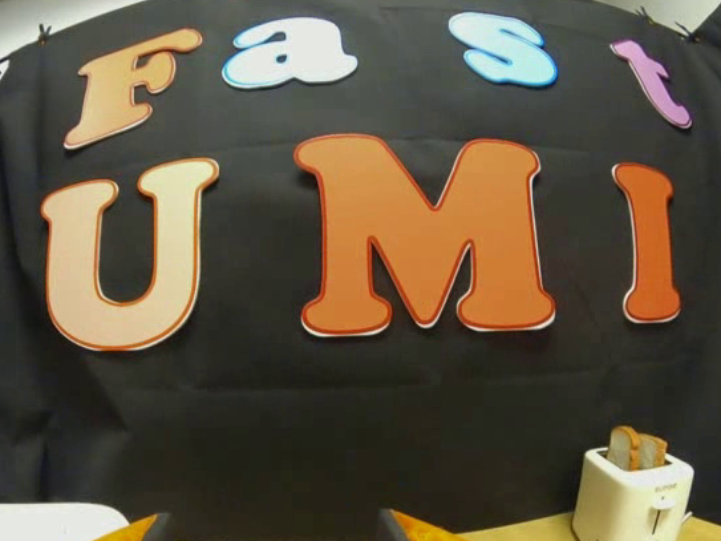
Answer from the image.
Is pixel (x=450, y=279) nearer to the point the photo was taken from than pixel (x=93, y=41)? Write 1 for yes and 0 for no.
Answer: 1
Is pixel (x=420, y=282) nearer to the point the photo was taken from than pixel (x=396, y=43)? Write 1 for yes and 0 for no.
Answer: 1
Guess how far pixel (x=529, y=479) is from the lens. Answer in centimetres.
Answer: 53.5 cm.
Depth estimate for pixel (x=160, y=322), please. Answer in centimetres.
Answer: 54.5 cm.
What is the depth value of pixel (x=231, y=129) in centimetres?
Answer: 61.6 cm.
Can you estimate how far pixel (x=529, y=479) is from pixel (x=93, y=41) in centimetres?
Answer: 133.0 cm.
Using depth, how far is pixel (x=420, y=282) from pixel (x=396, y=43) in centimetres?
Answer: 48.1 cm.
